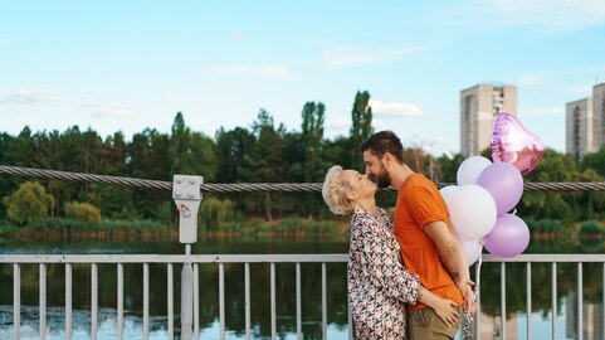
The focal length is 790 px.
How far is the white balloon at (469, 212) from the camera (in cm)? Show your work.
Edges: (473, 184), (473, 239)
Actual span ~ 23.1 cm
Apparent span = 239 - 184 = 55 px
Distance = focal length * actual span / apparent span = 790 * 23.1 / 55 = 331.8 cm
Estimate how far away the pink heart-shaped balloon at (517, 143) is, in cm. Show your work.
Edges: (491, 132), (543, 155)
Actual span ~ 27.5 cm
Apparent span = sqrt((543 - 491)**2 + (155 - 132)**2) = 57 px
Distance = focal length * actual span / apparent span = 790 * 27.5 / 57 = 381.1 cm
